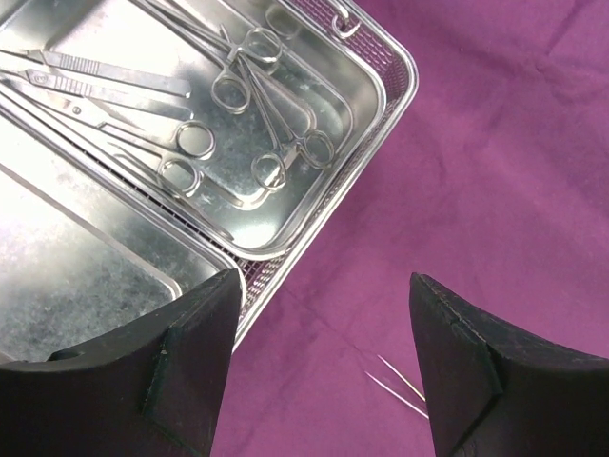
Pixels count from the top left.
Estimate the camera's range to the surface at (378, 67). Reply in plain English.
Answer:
Its depth is about 284 mm.
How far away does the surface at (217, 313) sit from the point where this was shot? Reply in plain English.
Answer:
Somewhere near 120 mm.
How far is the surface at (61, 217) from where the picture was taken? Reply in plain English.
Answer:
Close to 273 mm.
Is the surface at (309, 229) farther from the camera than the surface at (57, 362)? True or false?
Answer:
True.
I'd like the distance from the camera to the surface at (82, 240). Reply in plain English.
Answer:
Close to 274 mm.
